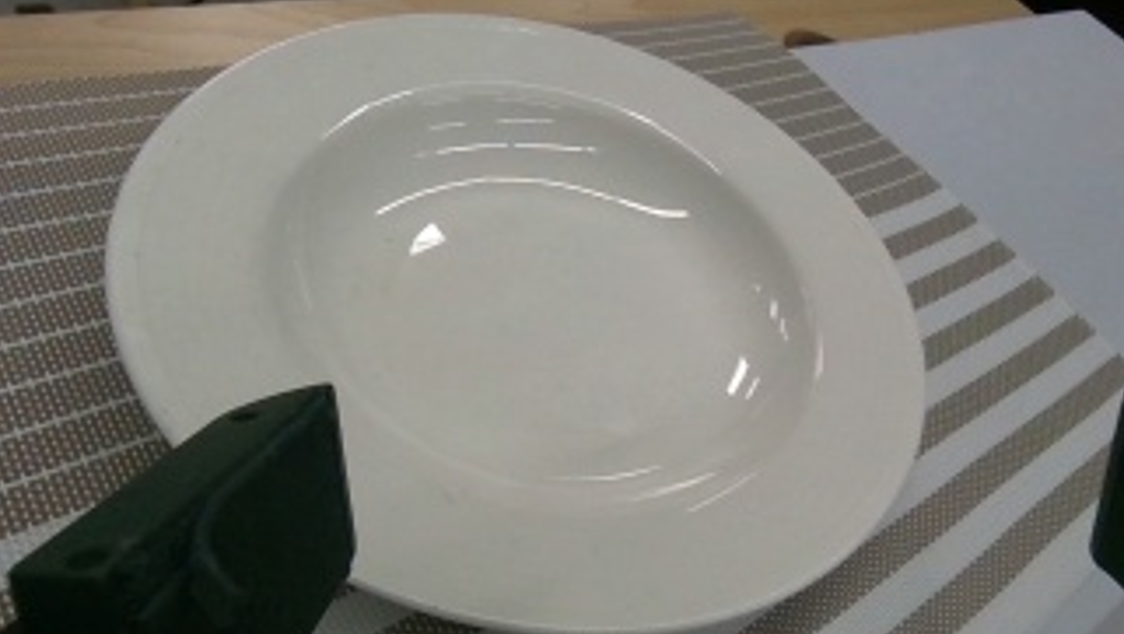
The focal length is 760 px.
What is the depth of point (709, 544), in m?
0.172
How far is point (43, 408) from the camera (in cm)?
17.7
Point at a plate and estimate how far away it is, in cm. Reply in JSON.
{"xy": [463, 215], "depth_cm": 23.9}
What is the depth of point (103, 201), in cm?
21.6
